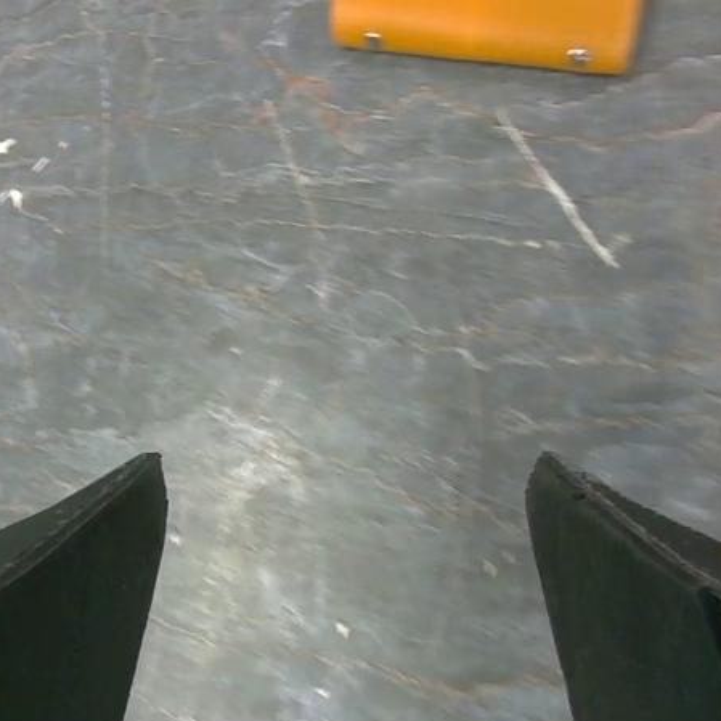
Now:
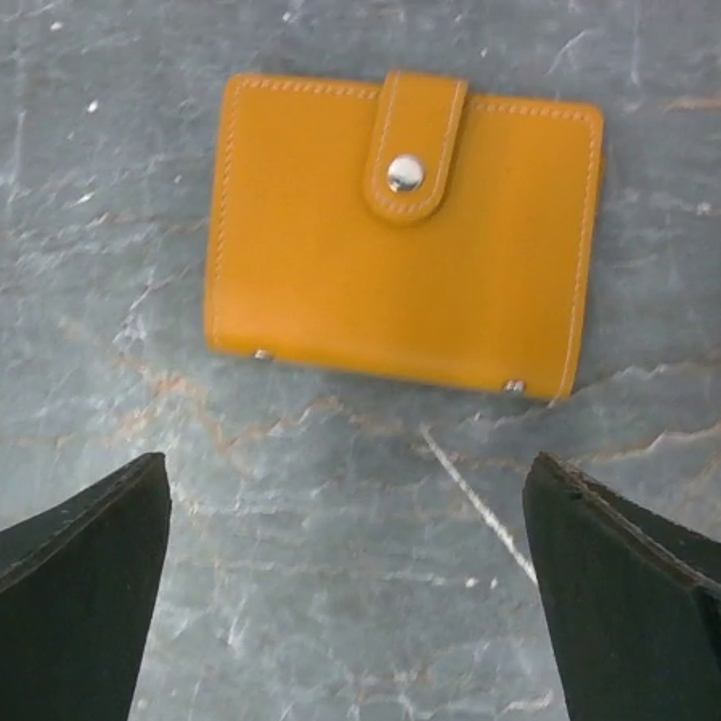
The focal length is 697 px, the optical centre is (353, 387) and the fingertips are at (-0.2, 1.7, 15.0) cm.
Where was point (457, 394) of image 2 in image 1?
[533, 82]
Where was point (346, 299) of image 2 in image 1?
out of view
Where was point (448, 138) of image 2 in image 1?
out of view
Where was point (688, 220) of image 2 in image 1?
out of view
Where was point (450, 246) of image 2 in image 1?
out of view
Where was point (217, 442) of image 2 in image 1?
[329, 125]
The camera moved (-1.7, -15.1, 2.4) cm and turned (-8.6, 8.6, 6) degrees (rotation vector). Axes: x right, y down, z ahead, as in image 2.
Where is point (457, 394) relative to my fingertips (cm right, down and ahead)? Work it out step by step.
Match in image 1: (533, 82)
Lens distortion: small
Without the rotation = (533, 82) rotated by (8.6, -8.6, -6) degrees = (395, -56)
Shift in y = -56 - 394 = -450 px
Pixels from centre = -56 - 387 = -443 px
Depth = (focal length · move down - pixels from centre · move ahead) / shift = (697 · (-15.1) - (-443) · 2.4) / (-450) = (-10524.7 - (-1063.2)) / (-450) = -9461.5 / (-450) = 21.0 cm
Right of the camera = (x - centre x) · depth / focal length = (457 - 353) · 21.0 / 697 = 3.1 cm
Down from the camera = (y - centre y) · depth / focal length = (394 - 387) · 21.0 / 697 = 0.2 cm
Offset = (right, down, depth) - fingertips = (3.1, 0.2, 21.0) - (-0.2, 1.7, 15.0) = (3.3, -1.5, 6.0) cm
If I closed now, would that point be between the fingertips? no
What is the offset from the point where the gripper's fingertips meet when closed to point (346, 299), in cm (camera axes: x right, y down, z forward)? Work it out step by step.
Match in image 1: out of view, so can't triangulate
Depth by eye ≈ 19.2 cm
Right of the camera = (x - centre x) · depth / focal length = (346 - 353) · 19.2 / 697 = -0.2 cm
Down from the camera = (y - centre y) · depth / focal length = (299 - 387) · 19.2 / 697 = -2.4 cm
Offset = (right, down, depth) - fingertips = (-0.2, -2.4, 19.2) - (-0.2, 1.7, 15.0) = (0.0, -4.1, 4.2) cm
If I closed now, would that point be between the fingertips? no
